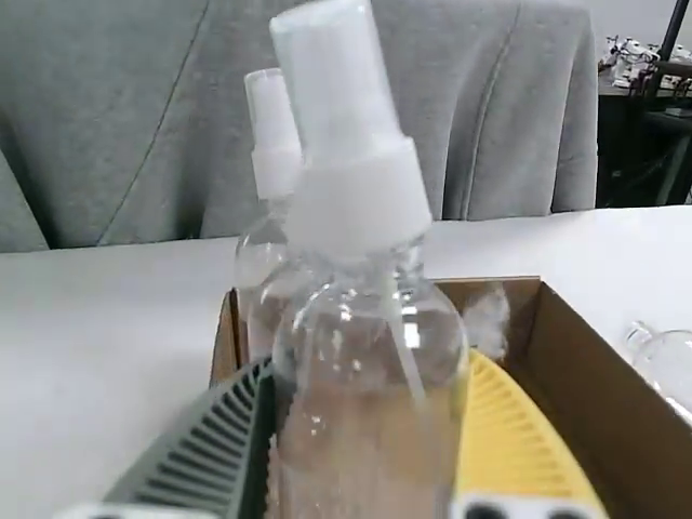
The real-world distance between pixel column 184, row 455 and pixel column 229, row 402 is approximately 0.6 in.
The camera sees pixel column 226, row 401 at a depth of 4.0 in.
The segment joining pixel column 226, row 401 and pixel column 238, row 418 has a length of 0.3 in.
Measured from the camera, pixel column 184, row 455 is 3.4 in away.
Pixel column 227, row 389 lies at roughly 4.1 in from the camera.
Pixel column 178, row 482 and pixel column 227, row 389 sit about 1.0 in from each other.
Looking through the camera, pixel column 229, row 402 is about 4.0 in away.
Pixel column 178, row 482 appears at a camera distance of 3.2 in.
